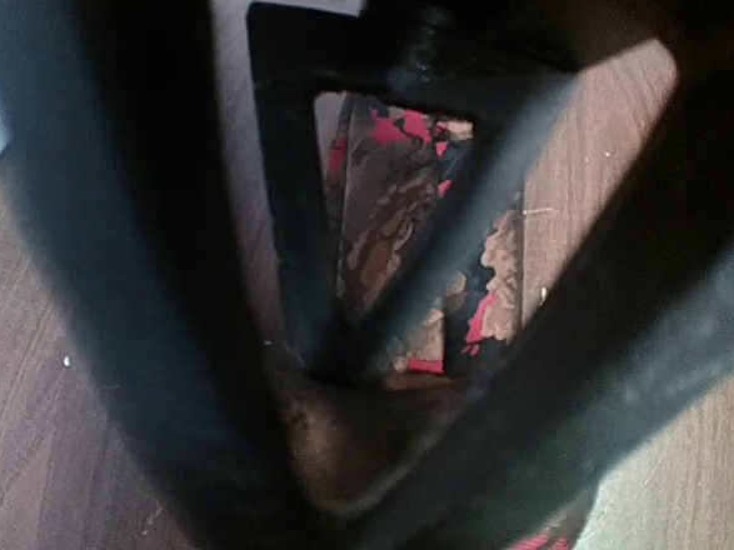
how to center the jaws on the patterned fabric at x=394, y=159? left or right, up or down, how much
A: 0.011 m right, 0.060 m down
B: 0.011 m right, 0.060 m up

B

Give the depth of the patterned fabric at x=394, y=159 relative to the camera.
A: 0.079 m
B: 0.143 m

B

